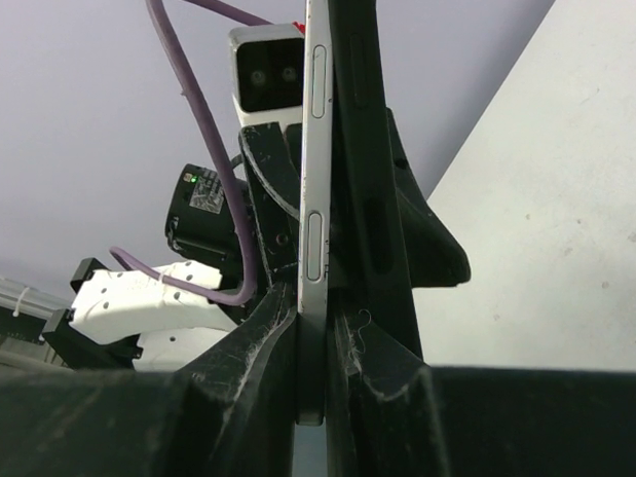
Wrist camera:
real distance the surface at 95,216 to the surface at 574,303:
698 mm
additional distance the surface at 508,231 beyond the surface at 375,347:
438 mm
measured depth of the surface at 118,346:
488 mm
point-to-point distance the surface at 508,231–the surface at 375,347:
489 mm
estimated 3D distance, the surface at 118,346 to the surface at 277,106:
357 mm
